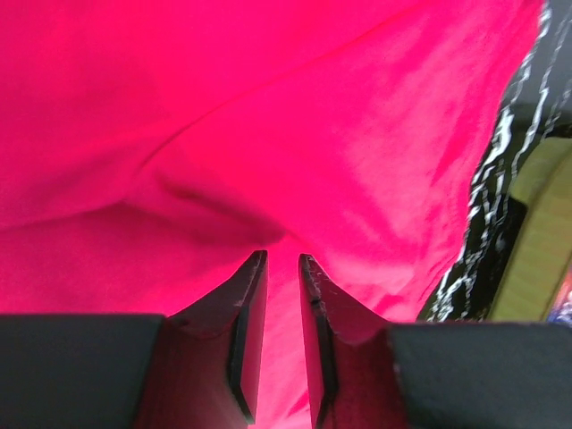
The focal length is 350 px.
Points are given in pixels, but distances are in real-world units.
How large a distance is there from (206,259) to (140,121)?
59 mm

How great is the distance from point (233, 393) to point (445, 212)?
213 mm

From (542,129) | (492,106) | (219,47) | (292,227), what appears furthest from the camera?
(542,129)

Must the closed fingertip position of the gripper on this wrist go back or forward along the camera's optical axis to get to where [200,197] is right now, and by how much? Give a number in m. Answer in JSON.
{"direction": "back", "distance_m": 0.028}

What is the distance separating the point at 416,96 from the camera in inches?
6.94

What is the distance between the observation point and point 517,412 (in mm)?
29

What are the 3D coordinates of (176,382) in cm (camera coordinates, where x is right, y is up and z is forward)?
(-1.4, -2.1, 4.4)

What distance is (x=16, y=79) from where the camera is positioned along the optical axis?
0.084m

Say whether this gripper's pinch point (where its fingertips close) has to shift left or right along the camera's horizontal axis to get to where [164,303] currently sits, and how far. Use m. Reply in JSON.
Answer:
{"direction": "left", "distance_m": 0.046}

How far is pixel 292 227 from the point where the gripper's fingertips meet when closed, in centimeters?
1.6

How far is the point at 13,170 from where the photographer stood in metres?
0.089

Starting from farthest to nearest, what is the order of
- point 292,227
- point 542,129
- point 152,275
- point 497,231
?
point 497,231 > point 542,129 > point 292,227 > point 152,275

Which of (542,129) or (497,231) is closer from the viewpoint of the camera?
(542,129)

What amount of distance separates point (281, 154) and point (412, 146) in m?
0.091

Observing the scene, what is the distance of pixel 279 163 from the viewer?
5.37 inches

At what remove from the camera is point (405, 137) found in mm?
185

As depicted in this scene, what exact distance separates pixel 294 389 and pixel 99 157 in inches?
7.29

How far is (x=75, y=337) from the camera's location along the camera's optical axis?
32 millimetres

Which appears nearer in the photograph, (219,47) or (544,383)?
(544,383)

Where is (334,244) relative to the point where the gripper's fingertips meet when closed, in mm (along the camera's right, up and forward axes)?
(25, 6, 25)

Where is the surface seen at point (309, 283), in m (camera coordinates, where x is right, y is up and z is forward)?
(0.007, -0.021, 0.109)

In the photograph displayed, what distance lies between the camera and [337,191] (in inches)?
6.45

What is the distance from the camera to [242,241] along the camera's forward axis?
0.146 metres

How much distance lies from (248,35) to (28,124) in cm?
6.7

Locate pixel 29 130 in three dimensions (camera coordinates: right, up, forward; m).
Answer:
(-0.066, 0.022, 0.088)

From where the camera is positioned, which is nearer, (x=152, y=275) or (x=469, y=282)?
(x=152, y=275)
